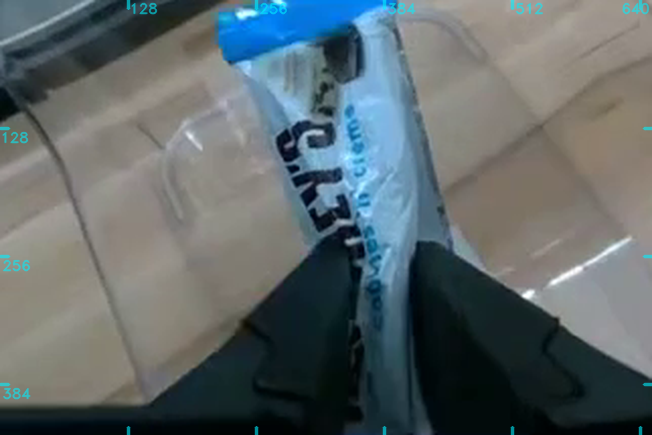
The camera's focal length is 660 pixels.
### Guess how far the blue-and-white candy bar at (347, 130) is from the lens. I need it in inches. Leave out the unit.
4.2

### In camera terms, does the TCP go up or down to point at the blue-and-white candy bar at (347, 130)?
up

